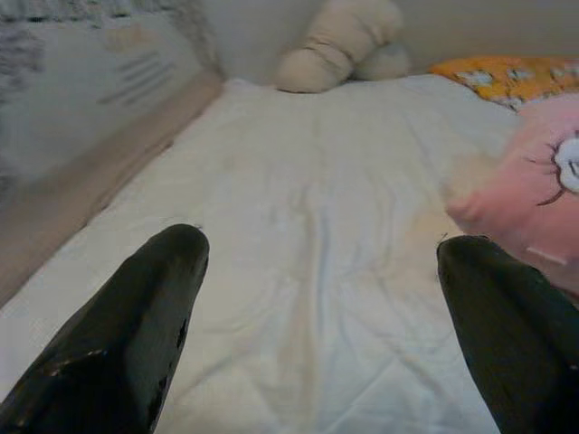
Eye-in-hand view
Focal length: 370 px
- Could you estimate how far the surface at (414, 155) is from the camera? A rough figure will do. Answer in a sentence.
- Looking through the camera, the surface at (414, 155) is about 66 centimetres away.
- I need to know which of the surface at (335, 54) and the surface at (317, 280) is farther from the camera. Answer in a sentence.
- Of the surface at (335, 54) and the surface at (317, 280), the more distant from the viewpoint is the surface at (335, 54).
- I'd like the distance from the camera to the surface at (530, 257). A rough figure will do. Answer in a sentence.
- Along the camera's viewing axis, the surface at (530, 257) is 31 centimetres out.
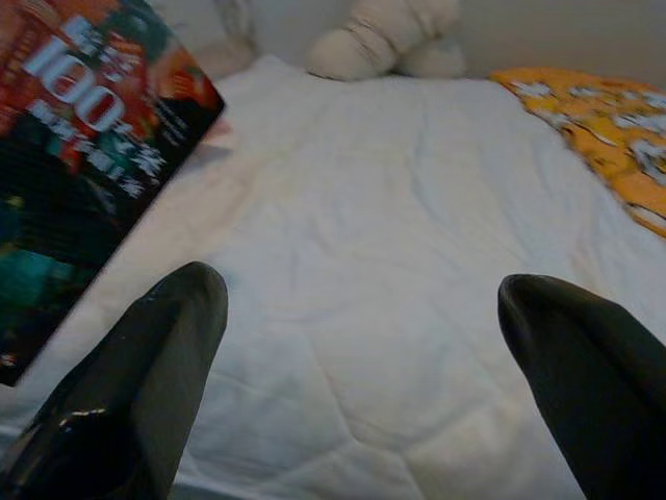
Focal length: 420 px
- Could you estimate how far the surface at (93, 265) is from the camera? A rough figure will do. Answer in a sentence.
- Looking through the camera, the surface at (93, 265) is about 22 centimetres away.
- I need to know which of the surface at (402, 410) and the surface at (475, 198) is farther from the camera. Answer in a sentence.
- Of the surface at (402, 410) and the surface at (475, 198), the more distant from the viewpoint is the surface at (475, 198).
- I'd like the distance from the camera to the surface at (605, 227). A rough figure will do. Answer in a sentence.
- Along the camera's viewing axis, the surface at (605, 227) is 49 centimetres out.
